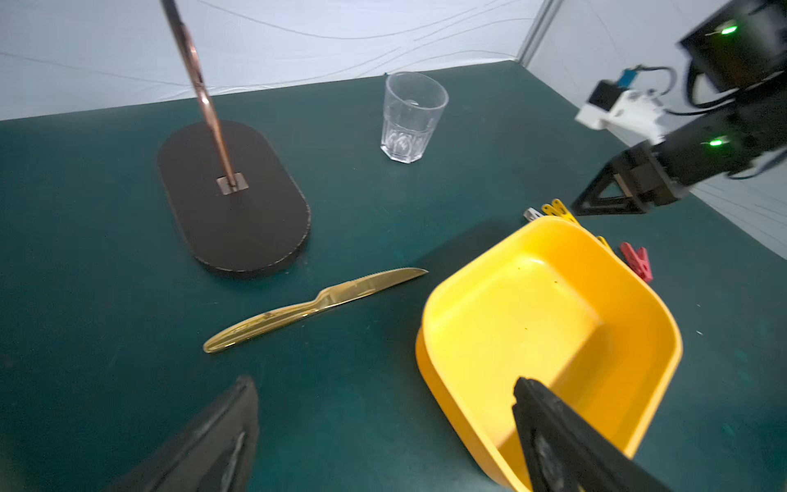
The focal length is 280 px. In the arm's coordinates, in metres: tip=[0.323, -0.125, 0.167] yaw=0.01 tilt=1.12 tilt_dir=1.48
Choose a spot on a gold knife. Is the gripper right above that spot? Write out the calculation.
Gold knife: pixel (337, 294)
Going straight down, the gripper lands at: (350, 431)
Error right in the image ≈ -0.022 m
Error up in the image ≈ 0.105 m
Image right, in the arm's axes = (cos(yaw), sin(yaw)) = (cos(0.01), sin(0.01)) = (1.000, 0.010)
Image up, in the arm's axes = (-sin(yaw), cos(yaw)) = (-0.010, 1.000)
Move = error right × image right + error up × image up = -0.022 × (1.000, 0.010) + 0.105 × (-0.010, 1.000) = (-0.023, 0.105) m
Target = tip + move = (0.323, -0.125) + (-0.023, 0.105) = (0.300, -0.020) m
Length of the move = √((-0.023)² + 0.105²) = 0.107 m
Lined up (within 0.02 m)? 0.107 ≥ 0.02, so no
